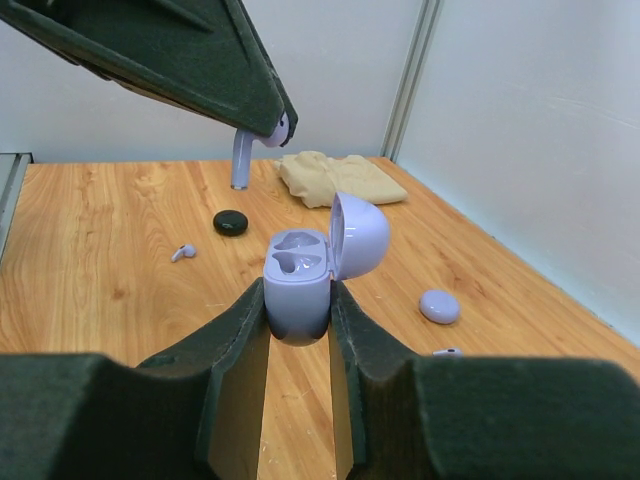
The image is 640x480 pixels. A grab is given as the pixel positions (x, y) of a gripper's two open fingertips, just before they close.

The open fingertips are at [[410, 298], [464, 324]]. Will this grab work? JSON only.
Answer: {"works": true}

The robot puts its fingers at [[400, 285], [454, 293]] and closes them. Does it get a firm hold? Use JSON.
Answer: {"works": false, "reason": "misses"}

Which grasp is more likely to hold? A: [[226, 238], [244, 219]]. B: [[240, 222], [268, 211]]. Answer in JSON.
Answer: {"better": "A", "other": "finger_hits_object"}

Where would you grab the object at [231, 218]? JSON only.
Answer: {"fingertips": [[206, 225], [254, 228]]}

